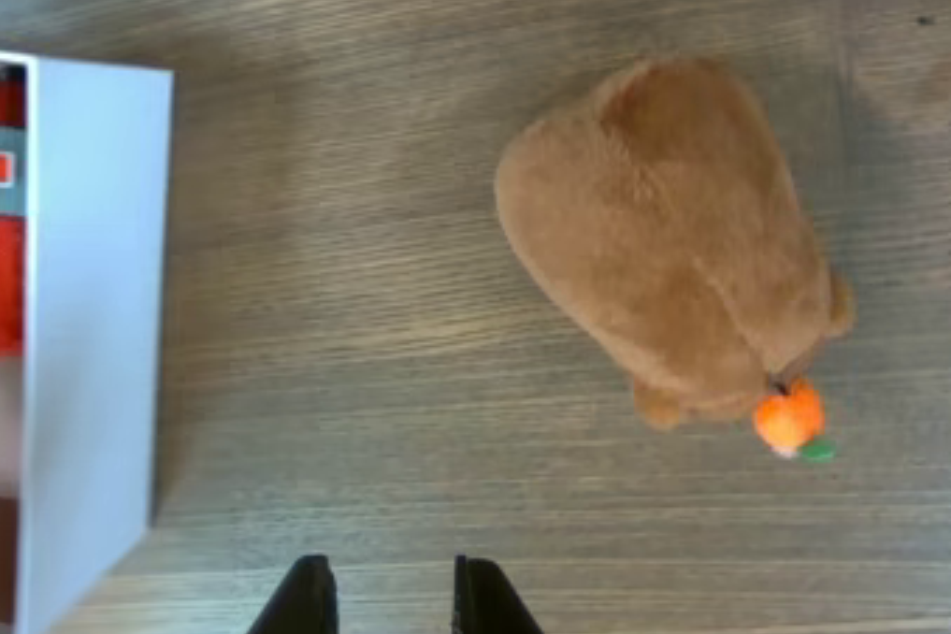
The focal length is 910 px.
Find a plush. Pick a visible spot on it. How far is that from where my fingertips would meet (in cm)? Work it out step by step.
Where the fingertips would meet: at (399, 597), depth ≈ 9.5 cm
Plush: at (655, 223), depth ≈ 23.7 cm
Ahead = object depth - fingertip depth = 23.7 - 9.5 = 14.2 cm
Right of the fingertips ≈ 6.6 cm
Down from the fingertips ≈ -4.5 cm
Total distance = sqrt(ahead^2 + right^2 + down^2) = sqrt(14.2^2 + 6.6^2 + (-4.5)^2) = 16.3 cm
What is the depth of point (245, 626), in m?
0.379
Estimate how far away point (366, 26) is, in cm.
32.9
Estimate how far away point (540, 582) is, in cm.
35.1
